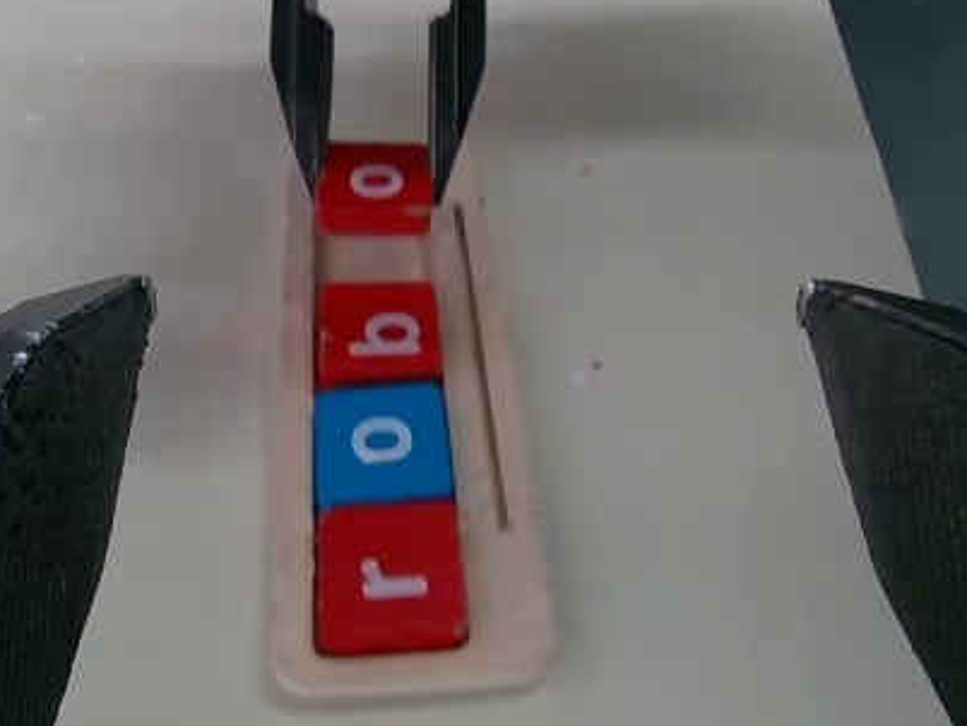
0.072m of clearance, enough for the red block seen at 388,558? yes
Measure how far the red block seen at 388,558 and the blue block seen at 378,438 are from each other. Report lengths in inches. 1.2in
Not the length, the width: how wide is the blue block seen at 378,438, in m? 0.031m
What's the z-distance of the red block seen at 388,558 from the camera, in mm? 200mm
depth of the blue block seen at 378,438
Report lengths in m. 0.221m
